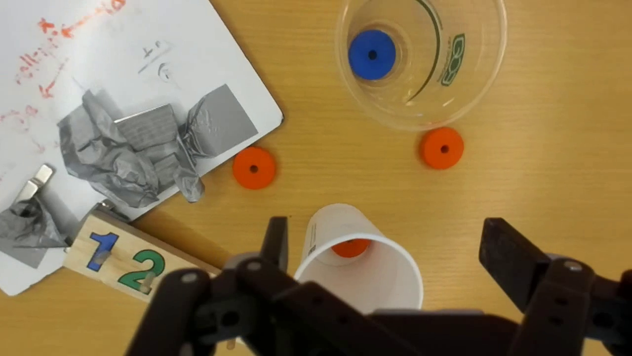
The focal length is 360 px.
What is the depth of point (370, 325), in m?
0.082
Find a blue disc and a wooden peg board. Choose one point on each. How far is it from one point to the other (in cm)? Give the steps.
Blue disc: pixel (372, 54), depth ≈ 29.0 cm
Wooden peg board: pixel (123, 252), depth ≈ 29.8 cm
Difference in the image plane ≈ 25.9 cm
Depth difference = 29.8 - 29.0 = 0.8 cm
Straight-line distance = √(difference in the image plane² + depth difference²) = √(25.9² + 0.8²) = 25.9 cm
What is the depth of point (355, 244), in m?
0.321
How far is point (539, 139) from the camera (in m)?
0.325
